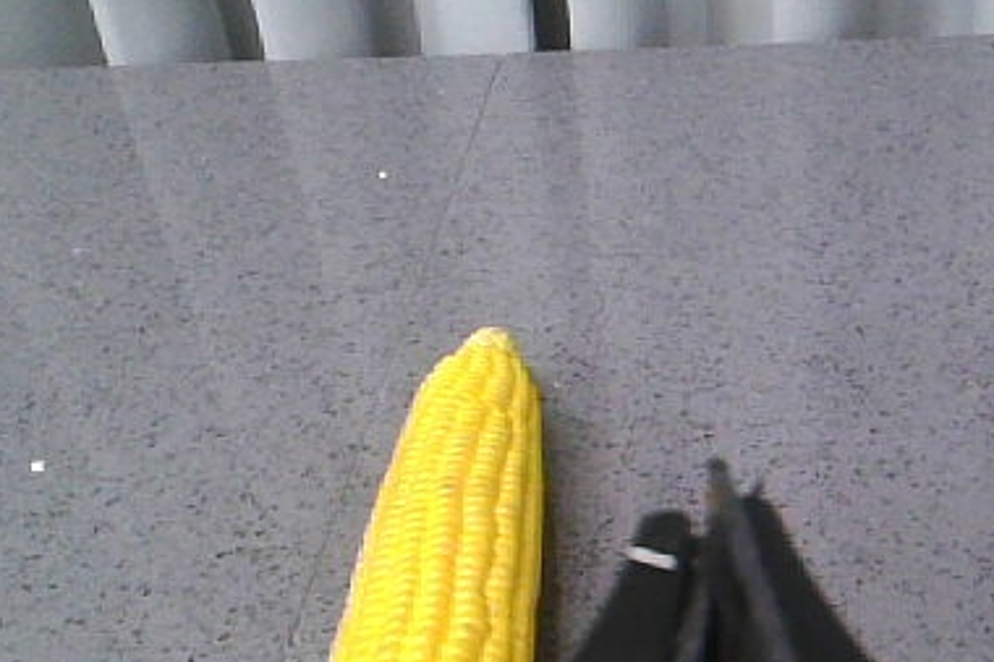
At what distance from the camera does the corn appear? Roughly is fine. The corn appears at a camera distance of 30 centimeters.
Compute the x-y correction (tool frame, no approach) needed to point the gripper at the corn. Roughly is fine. The alignment correction needed for the corn in the gripper's frame is 6 centimeters left and 12 centimeters down.
